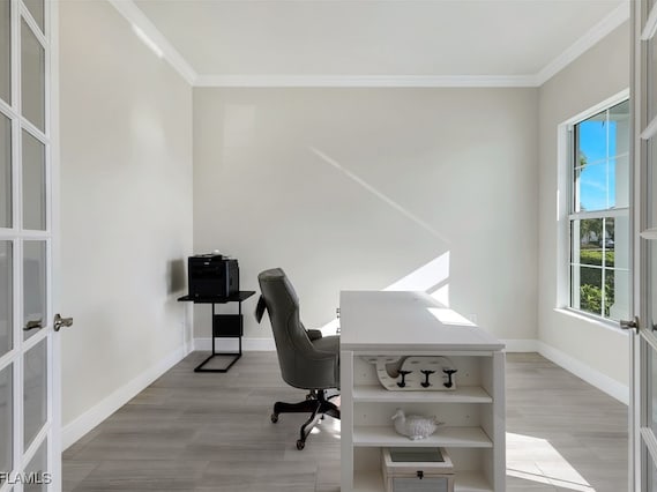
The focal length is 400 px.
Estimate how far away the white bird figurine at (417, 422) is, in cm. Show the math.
Endpoints: (393, 414), (443, 424)
Physical size ≈ 18.7 cm
Apparent size = √((443 - 393)² + (424 - 414)²) = 51 px
Depth = focal length · physical size / apparent size = 400 · 18.7 / 51 = 146.7 cm
